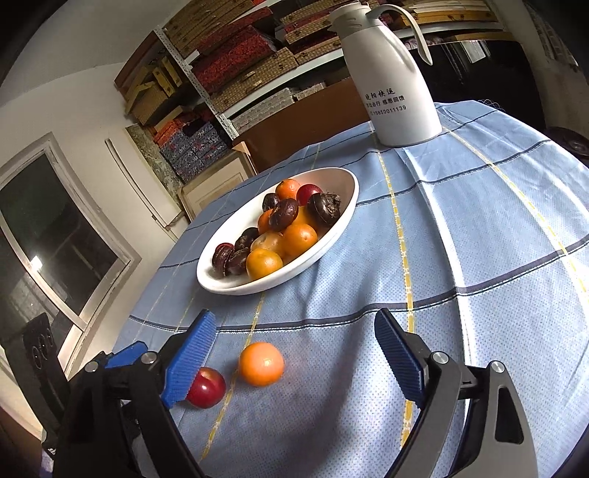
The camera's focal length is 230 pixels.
Q: Of the two, the point at [198, 96] and the point at [452, 259], which is closest to the camera? Reply in plain English.
A: It's the point at [452, 259].
Q: Tell me how far into the scene the point at [232, 422] sits, measured from the camera. Reply in plain English.
A: 0.146 m, roughly.
Q: Can you tell how far the point at [175, 305] is from the camera? Reply in plain English.
A: 0.360 m or so.
